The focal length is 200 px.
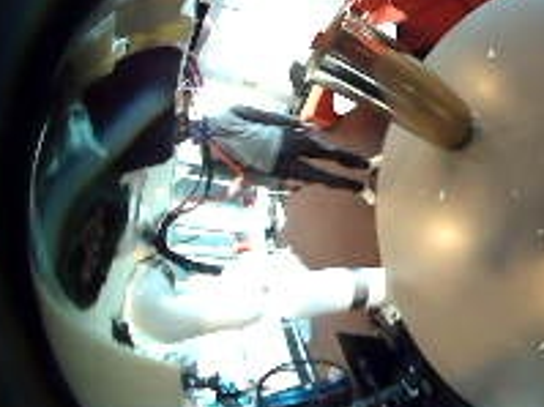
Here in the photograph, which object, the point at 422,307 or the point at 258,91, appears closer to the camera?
the point at 422,307

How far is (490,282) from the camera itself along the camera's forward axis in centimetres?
15.5

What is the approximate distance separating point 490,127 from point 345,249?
6.344 feet

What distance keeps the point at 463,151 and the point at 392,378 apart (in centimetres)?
56.9

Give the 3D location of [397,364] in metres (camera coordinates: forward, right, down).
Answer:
(0.382, 0.266, 0.437)

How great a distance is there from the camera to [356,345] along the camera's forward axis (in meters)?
0.42

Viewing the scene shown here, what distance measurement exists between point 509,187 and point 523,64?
9.24 inches

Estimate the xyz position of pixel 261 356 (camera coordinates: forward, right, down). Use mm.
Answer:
(3103, -457, 2395)

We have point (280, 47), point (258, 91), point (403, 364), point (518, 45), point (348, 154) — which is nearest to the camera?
point (518, 45)

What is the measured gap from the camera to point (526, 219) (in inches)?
4.54

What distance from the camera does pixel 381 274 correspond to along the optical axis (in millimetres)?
416

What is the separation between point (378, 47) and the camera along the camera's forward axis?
189 millimetres

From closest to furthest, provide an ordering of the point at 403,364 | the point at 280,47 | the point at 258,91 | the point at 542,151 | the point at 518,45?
the point at 542,151, the point at 518,45, the point at 403,364, the point at 280,47, the point at 258,91

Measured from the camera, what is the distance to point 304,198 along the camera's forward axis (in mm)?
3551

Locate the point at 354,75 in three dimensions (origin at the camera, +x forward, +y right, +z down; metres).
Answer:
(0.214, 0.080, -0.156)

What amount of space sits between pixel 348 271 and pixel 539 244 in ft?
1.24

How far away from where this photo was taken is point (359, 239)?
1764mm

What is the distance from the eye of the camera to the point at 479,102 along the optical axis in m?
0.21

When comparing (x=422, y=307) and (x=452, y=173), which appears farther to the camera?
(x=422, y=307)

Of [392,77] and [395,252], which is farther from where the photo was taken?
[395,252]

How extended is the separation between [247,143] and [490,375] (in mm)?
1607

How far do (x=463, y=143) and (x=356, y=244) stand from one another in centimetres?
169.9

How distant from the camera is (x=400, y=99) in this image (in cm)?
21.5
